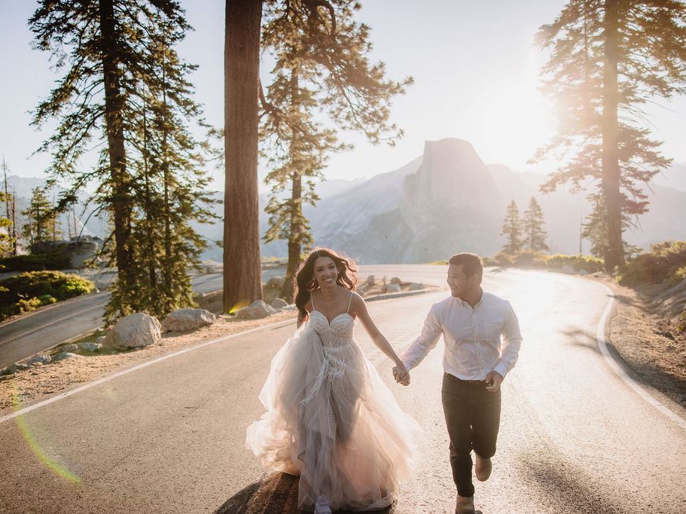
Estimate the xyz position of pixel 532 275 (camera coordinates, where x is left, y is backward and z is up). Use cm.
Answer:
(-1413, -3112, -137)

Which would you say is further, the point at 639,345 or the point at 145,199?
the point at 145,199

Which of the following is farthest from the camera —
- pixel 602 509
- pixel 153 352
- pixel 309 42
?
pixel 309 42

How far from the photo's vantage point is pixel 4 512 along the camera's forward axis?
2.89 metres

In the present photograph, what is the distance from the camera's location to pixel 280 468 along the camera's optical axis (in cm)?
351

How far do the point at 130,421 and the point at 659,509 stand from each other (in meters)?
5.01

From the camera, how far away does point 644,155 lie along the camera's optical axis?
25.7 meters

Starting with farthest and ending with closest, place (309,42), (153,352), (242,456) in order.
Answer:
(309,42), (153,352), (242,456)

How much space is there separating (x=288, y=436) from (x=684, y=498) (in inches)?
123

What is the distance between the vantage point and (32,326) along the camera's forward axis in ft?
60.0

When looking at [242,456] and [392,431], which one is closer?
[392,431]

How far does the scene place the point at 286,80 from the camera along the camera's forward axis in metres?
19.2

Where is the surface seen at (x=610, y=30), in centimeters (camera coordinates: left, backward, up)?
(-1378, -2161, 1170)

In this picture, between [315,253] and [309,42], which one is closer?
[315,253]

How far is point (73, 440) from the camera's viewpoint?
409 centimetres

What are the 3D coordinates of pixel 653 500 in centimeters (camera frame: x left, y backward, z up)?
(-237, -321, -187)

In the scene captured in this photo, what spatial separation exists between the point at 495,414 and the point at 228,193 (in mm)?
10505

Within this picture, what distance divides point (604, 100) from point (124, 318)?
25.4 m

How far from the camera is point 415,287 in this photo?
2400 cm

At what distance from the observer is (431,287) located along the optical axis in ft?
79.3

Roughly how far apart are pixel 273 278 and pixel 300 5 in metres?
16.6

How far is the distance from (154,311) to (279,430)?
12.1 m

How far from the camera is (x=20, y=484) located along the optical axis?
10.8 ft
